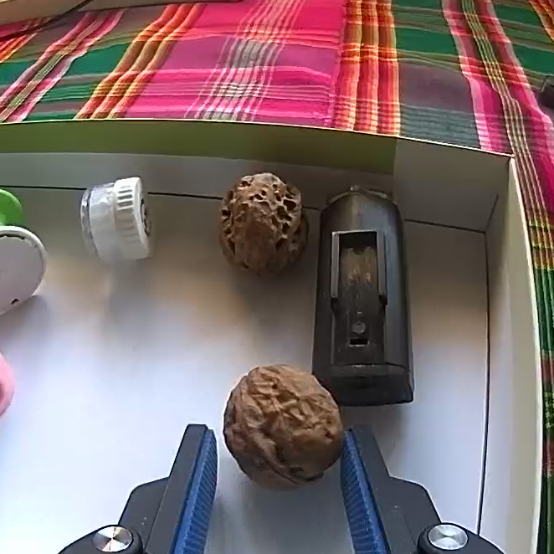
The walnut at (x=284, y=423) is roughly 1.0 inches across.
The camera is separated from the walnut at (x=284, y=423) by 4.4 inches.
